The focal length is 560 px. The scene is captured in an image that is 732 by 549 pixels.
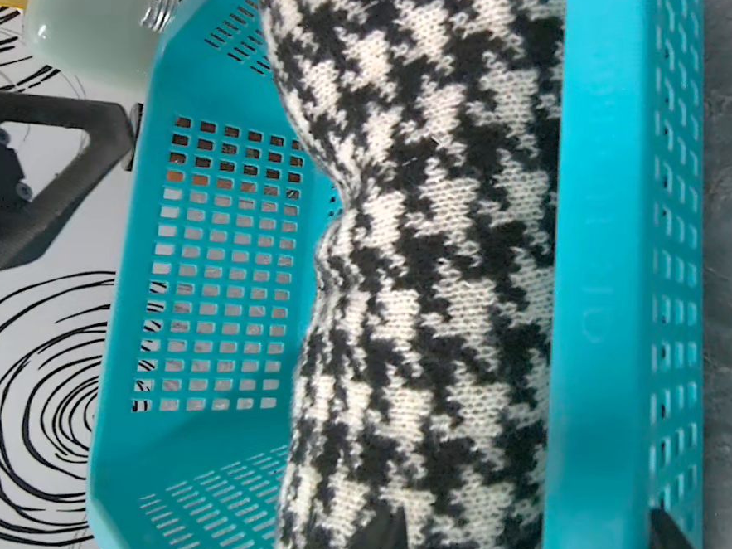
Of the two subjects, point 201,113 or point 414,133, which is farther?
point 201,113

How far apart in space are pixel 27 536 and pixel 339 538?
0.744 metres

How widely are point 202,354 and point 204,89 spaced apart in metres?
0.138

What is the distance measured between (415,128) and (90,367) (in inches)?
27.70

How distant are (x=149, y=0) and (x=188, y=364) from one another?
0.738ft

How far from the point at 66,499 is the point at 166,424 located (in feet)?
1.706

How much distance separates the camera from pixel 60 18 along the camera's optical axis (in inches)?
15.86

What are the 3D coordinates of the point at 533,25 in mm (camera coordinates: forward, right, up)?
(142, 45, 64)

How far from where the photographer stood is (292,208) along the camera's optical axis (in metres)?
0.372

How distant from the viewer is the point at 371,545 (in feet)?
0.292

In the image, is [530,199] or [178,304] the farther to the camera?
[178,304]

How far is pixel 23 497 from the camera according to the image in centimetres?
76.4

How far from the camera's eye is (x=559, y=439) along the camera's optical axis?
8.9 cm

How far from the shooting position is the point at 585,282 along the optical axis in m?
0.089

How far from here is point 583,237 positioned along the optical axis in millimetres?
90

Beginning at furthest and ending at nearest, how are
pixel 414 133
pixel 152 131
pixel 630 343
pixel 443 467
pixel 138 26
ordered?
pixel 138 26, pixel 152 131, pixel 414 133, pixel 443 467, pixel 630 343

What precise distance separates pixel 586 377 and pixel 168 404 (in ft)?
0.969

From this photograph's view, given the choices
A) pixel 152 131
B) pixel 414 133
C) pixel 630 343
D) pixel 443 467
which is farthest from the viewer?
pixel 152 131

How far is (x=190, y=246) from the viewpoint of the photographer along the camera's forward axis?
1.126ft

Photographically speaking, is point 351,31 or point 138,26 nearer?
point 351,31

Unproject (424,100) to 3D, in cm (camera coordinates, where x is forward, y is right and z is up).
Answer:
(15.5, 1.7, 4.6)

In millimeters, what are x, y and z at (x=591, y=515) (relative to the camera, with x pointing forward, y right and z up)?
(82, 34, -34)

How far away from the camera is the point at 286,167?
0.366 metres
